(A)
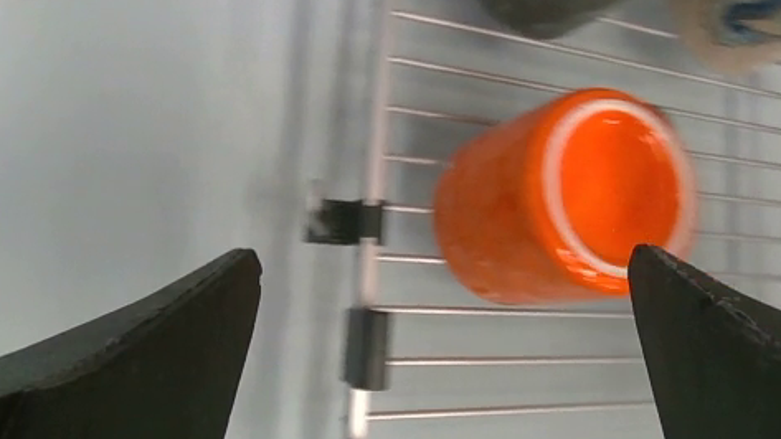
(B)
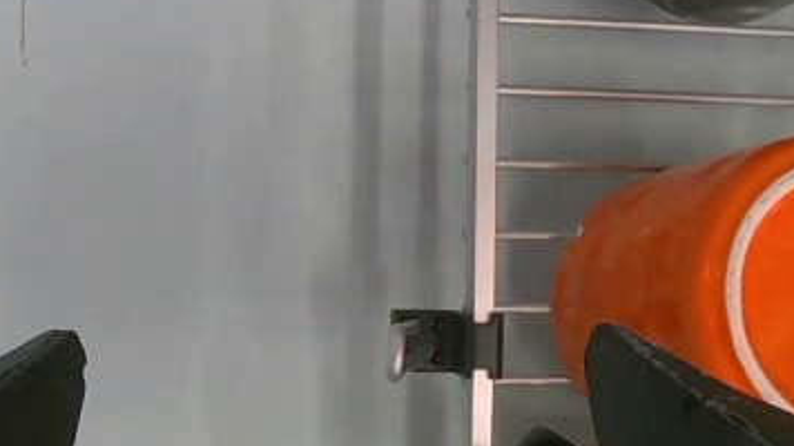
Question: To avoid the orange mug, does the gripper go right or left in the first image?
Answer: Left

